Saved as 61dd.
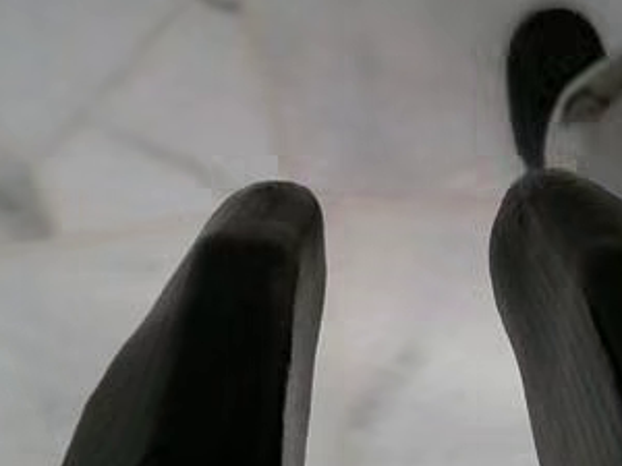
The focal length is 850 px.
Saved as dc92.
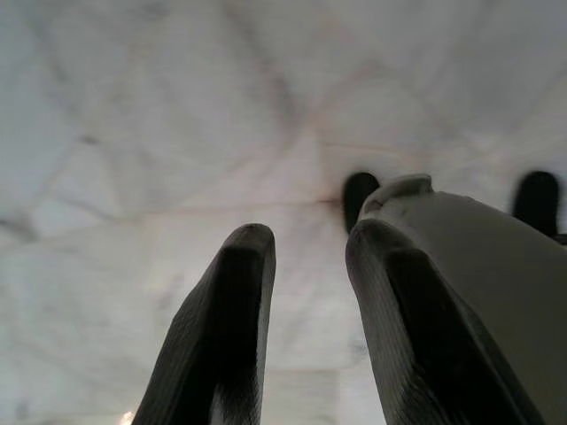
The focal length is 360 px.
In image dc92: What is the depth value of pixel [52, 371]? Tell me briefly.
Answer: Approximately 0.870 metres.
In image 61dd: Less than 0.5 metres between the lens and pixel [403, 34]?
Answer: No
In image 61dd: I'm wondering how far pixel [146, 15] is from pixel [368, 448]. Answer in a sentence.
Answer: The distance is about 0.376 metres.
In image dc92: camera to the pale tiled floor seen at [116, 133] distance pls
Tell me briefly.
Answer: Roughly 0.798 metres.
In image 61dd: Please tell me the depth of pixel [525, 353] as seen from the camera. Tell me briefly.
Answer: Depth: 0.094 metres.
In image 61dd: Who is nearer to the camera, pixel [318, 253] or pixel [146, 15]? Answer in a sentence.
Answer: Pixel [318, 253] is nearer.
